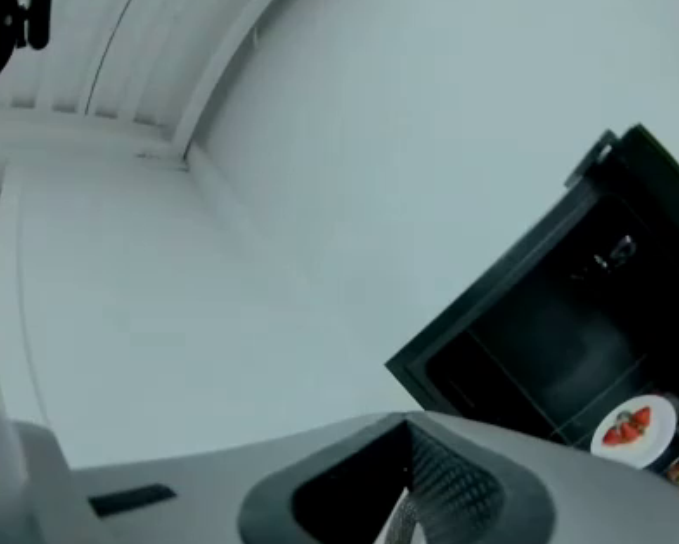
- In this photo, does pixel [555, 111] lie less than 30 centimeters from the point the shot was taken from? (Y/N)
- N
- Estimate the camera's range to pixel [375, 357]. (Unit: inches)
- ~40.0 inches
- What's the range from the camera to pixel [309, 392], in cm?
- ~99.4 centimeters
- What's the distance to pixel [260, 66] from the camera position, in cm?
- ~122.0 centimeters
